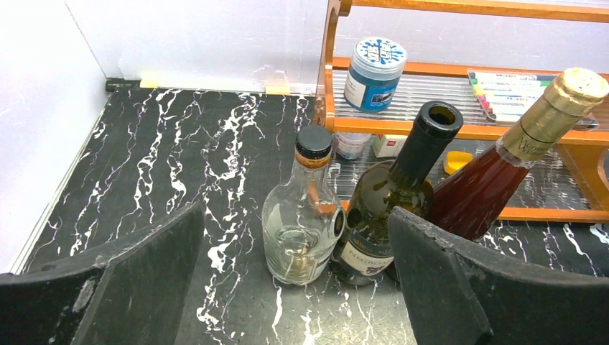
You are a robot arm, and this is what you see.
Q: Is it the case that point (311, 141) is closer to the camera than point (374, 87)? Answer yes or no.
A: Yes.
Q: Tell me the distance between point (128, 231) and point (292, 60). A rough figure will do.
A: 0.42m.
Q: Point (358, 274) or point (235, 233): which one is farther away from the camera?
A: Point (235, 233).
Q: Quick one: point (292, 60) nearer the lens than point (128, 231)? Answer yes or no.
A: No.
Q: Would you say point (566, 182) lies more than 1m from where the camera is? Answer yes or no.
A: No.
